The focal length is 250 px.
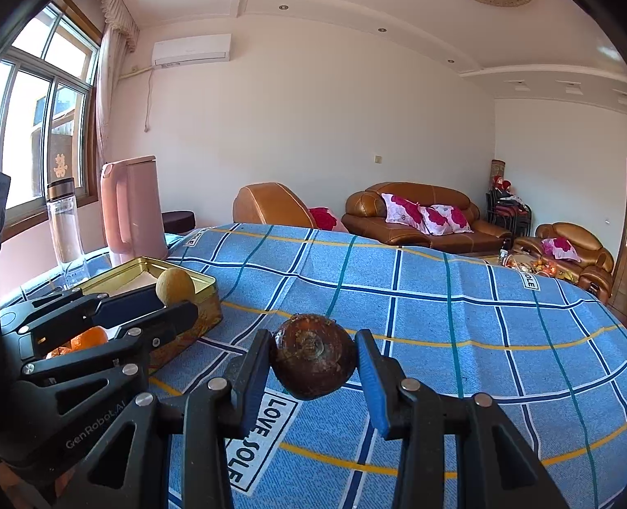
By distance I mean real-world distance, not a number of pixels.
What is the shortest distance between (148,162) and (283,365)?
0.48m

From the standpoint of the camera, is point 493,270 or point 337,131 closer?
point 493,270

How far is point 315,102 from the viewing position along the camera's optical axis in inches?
91.78

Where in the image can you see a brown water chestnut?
[314, 356]

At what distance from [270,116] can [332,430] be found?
2631 mm

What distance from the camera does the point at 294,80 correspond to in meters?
2.17

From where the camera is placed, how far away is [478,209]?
3.19m

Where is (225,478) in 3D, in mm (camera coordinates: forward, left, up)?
(38, 21, -52)

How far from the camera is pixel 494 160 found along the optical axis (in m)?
3.36

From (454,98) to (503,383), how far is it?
409.2cm

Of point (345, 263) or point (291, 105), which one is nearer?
point (345, 263)

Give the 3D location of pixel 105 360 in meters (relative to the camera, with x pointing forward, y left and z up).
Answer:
(0.072, 0.089, -0.043)

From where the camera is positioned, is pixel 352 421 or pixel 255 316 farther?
pixel 255 316

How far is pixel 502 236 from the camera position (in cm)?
256.9

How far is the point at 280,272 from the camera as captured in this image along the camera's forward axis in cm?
37.6

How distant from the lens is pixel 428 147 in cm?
290.4

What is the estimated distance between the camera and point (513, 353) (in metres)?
0.21

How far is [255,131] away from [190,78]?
0.93 m
